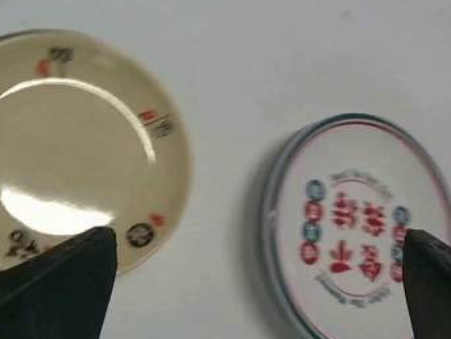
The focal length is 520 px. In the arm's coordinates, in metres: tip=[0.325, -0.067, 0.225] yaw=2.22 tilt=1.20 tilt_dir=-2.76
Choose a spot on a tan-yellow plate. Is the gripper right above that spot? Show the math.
Tan-yellow plate: at (54, 140)
Going straight down, the gripper lands at: (74, 274)
Error right in the image ≈ -0.024 m
Error up in the image ≈ 0.080 m
Image right, in the arm's axes = (cos(yaw), sin(yaw)) = (cos(2.22), sin(2.22)) = (-0.605, 0.797)
Image up, in the arm's axes = (-sin(yaw), cos(yaw)) = (-0.797, -0.605)
Move = error right * image right + error up * image up = -0.024 * (-0.605, 0.797) + 0.080 * (-0.797, -0.605) = (-0.049, -0.068) m
Goal = tip + move = (0.325, -0.067) + (-0.049, -0.068) = (0.276, -0.135) m
Distance to move = sqrt((-0.049)^2 + (-0.068)^2) = 0.084 m
Lined up (within 0.02 m)? 0.084 >= 0.02, so no
